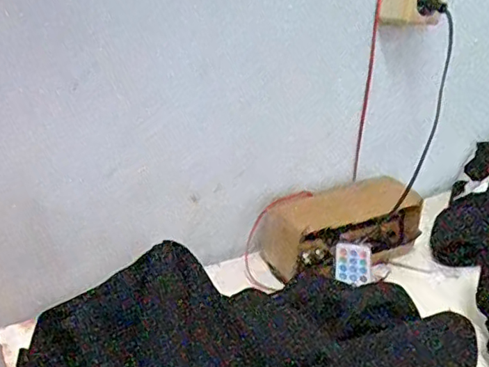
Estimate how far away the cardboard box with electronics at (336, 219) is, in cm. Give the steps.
Opposite edges: (257, 243), (422, 208)
Real span ≈ 20.2 cm
Span in the image = √((422 − 257)² + (243 − 208)²) = 169 px
Focal length ≈ 530 px
Distance = focal length × real span / span in the image = 530 × 20.2 / 169 = 63.3 cm
